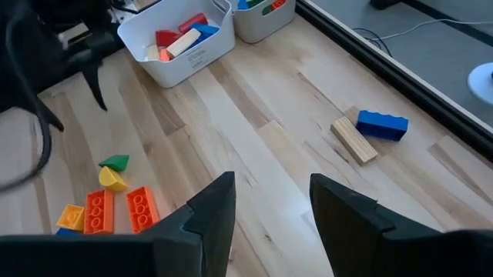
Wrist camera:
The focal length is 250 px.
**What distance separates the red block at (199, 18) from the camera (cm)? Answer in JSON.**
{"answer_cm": 52.8}

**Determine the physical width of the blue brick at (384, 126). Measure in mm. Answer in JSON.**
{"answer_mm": 33}

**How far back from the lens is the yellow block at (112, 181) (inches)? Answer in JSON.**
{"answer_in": 14.7}

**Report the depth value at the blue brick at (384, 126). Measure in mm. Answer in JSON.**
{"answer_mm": 343}

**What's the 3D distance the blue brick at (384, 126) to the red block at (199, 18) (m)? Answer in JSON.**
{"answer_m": 0.420}

